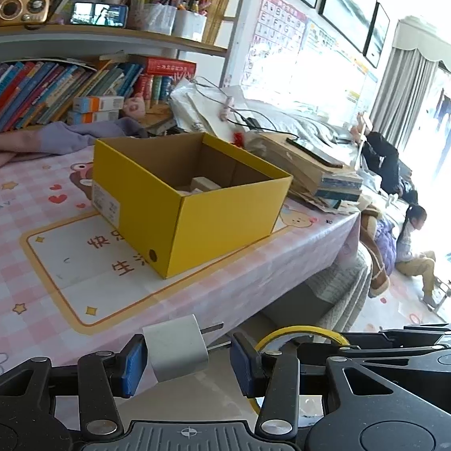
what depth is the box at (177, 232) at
332 millimetres
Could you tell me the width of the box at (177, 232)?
295 millimetres
